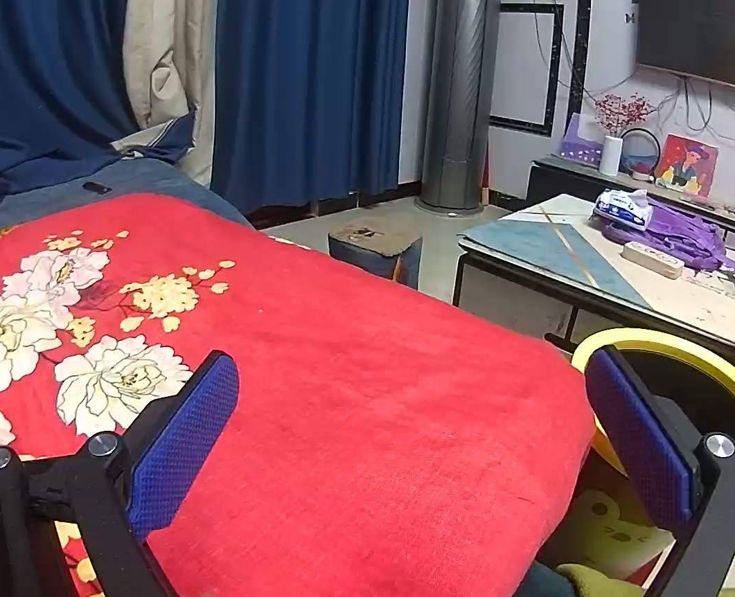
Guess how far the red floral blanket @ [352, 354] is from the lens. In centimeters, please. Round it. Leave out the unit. 33
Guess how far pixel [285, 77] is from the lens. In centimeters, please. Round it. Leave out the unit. 177
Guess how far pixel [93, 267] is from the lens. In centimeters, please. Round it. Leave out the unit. 42
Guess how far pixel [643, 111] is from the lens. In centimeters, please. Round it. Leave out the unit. 167
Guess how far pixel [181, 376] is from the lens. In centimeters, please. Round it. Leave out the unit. 29
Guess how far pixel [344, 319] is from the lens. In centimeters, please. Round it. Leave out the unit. 37
